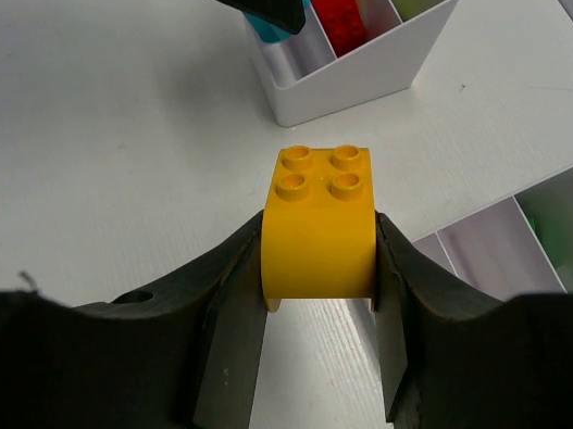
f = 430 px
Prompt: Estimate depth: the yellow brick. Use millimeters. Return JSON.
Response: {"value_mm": 119}

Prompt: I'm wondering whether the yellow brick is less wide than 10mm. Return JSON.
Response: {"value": false}

